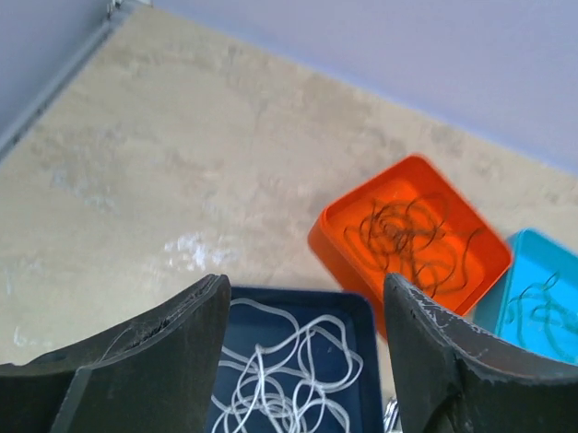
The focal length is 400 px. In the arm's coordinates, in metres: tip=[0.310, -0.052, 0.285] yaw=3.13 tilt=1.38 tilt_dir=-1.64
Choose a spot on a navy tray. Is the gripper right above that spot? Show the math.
Navy tray: pixel (255, 327)
Spot straight below the gripper: (233, 385)
Error right in the image ≈ 0.015 m
Error up in the image ≈ 0.056 m
Image right, in the arm's axes = (cos(yaw), sin(yaw)) = (cos(3.13), sin(3.13)) = (-1.000, 0.012)
Image up, in the arm's axes = (-sin(yaw), cos(yaw)) = (-0.012, -1.000)
Move = error right × image right + error up × image up = 0.015 × (-1.000, 0.012) + 0.056 × (-0.012, -1.000) = (-0.016, -0.056) m
Goal = tip + move = (0.310, -0.052) + (-0.016, -0.056) = (0.294, -0.108) m
Length of the move = √((-0.016)² + (-0.056)²) = 0.058 m
Lined up (within 0.02 m)? 0.058 ≥ 0.02, so no
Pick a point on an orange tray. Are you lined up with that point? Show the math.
Orange tray: pixel (402, 228)
Spot straight below the gripper: (233, 385)
Error right in the image ≈ 0.193 m
Error up in the image ≈ 0.199 m
Image right, in the arm's axes = (cos(yaw), sin(yaw)) = (cos(3.13), sin(3.13)) = (-1.000, 0.012)
Image up, in the arm's axes = (-sin(yaw), cos(yaw)) = (-0.012, -1.000)
Move = error right × image right + error up × image up = 0.193 × (-1.000, 0.012) + 0.199 × (-0.012, -1.000) = (-0.195, -0.197) m
Goal = tip + move = (0.310, -0.052) + (-0.195, -0.197) = (0.115, -0.249) m
Length of the move = √((-0.195)² + (-0.197)²) = 0.277 m
Lined up (within 0.02 m)? 0.277 ≥ 0.02, so no
